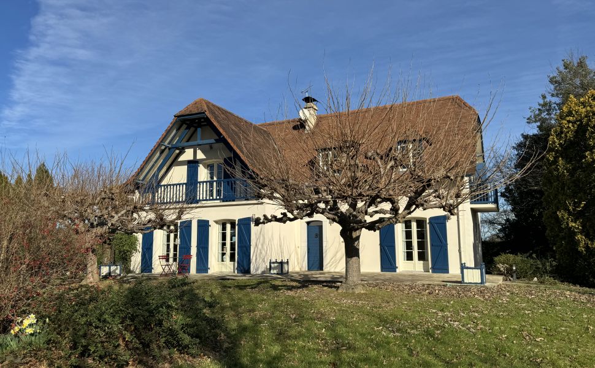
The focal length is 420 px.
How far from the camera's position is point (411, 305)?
7.72 metres

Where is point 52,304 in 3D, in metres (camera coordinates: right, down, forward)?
(-3.19, 1.57, 5.43)

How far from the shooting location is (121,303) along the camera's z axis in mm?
5027

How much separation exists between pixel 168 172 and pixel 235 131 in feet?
11.7

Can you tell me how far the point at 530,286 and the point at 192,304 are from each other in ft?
30.2

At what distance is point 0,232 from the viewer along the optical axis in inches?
218

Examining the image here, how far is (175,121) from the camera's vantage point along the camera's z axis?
634 inches

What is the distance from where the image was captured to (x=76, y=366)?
458 centimetres

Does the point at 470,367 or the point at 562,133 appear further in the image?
the point at 562,133

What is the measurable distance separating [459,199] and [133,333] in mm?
7466

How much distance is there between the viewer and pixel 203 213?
625 inches

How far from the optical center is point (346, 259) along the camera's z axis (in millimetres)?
9453

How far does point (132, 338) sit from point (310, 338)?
2.26 meters

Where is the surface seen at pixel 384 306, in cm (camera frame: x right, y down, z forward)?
(158, 223, 760)

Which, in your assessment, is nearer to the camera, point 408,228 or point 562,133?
point 562,133

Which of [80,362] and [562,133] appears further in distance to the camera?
[562,133]

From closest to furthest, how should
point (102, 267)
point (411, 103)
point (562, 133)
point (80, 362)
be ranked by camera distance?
point (80, 362), point (411, 103), point (562, 133), point (102, 267)

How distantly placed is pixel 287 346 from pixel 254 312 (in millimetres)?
2002

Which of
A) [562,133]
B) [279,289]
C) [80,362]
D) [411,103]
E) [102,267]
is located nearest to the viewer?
[80,362]

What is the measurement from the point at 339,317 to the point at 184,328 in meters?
2.61

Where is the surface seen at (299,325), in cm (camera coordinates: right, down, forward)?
(2, 214, 629)

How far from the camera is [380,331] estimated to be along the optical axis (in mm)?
5953

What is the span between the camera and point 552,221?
12.7m
